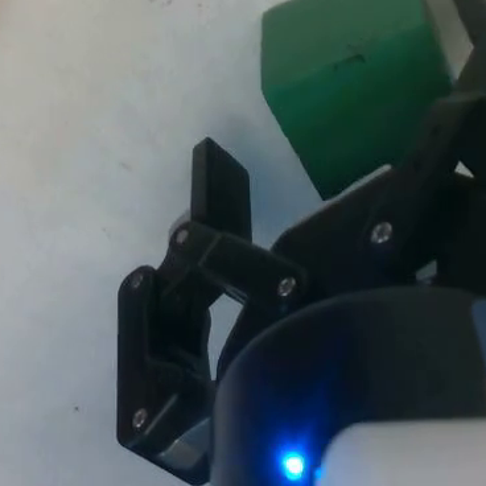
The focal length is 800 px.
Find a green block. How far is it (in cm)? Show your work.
Position in the image: (357, 70)
Edge pixels: (273, 115), (438, 39)
Size in pixels = √((438 - 273)² + (115 - 39)²) = 182 px
Actual size ≈ 5.0 cm
Depth = focal length · actual size / size in pixels = 800 · 5.0 / 182 = 22.0 cm
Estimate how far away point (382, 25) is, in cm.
22.4
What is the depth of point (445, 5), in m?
0.264
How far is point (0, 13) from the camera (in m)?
0.276
